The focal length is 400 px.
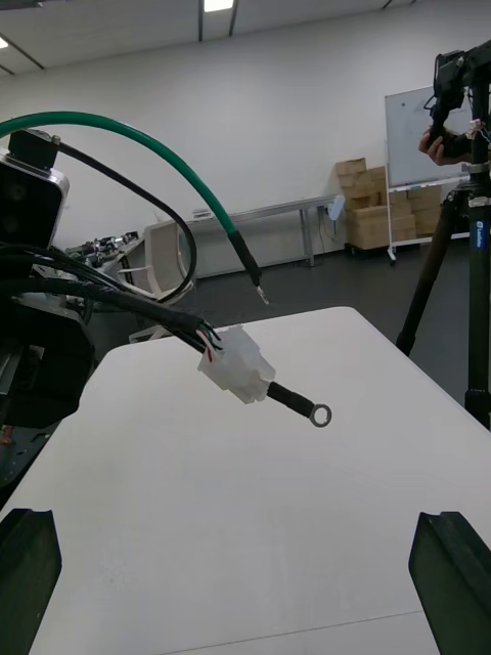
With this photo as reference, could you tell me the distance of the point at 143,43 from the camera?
452.2 centimetres

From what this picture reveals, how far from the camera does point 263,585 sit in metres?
0.402

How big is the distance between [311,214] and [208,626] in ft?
17.163

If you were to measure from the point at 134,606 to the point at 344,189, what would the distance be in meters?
5.204

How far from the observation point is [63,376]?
0.715 feet

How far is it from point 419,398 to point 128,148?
5.078 m

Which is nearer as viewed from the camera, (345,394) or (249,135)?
(345,394)

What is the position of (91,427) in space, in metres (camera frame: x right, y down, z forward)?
(-0.287, 0.191, 0.776)

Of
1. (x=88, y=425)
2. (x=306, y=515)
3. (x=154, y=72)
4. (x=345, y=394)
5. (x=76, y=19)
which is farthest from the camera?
(x=154, y=72)

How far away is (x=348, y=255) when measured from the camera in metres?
5.291

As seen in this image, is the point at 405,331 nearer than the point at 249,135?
Yes

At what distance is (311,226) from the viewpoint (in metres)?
5.245

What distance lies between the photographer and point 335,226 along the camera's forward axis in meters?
5.243

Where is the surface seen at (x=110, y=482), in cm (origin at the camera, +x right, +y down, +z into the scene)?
(-19.4, 23.2, 60.3)

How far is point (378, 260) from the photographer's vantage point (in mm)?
4808

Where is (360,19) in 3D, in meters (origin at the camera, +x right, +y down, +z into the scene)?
(1.407, -3.600, 4.633)

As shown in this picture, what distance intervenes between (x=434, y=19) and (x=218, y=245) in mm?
3641

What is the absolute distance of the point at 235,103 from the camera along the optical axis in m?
4.818

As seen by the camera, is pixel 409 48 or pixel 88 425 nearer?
pixel 88 425

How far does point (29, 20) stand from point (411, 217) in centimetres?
442.0

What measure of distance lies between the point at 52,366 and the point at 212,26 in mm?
5407

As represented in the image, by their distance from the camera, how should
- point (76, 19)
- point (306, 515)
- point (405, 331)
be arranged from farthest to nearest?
point (76, 19) > point (405, 331) > point (306, 515)

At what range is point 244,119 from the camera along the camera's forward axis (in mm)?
4865
